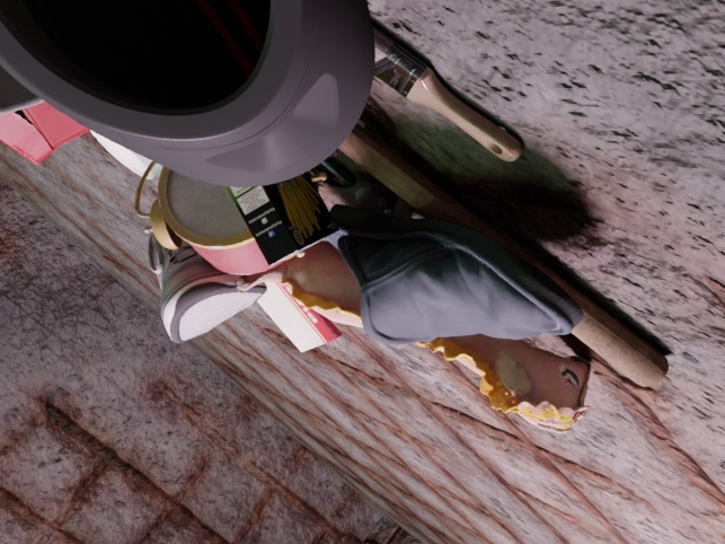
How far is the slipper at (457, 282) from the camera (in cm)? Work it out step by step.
Edge pixels: (353, 274), (580, 308)
Physical size across the line of sight ~ 16.0 cm
Apparent size = sqrt((580 - 353)**2 + (308 - 274)**2) = 230 px
Focal length ~ 1030 px
Distance = focal length * physical size / apparent size = 1030 * 16.0 / 230 = 71.7 cm
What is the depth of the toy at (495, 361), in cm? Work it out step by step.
Edge pixels: (279, 265), (583, 405)
Physical size across the line of sight ~ 27.1 cm
Apparent size = sqrt((583 - 279)**2 + (405 - 265)**2) = 335 px
Distance = focal length * physical size / apparent size = 1030 * 27.1 / 335 = 83.3 cm
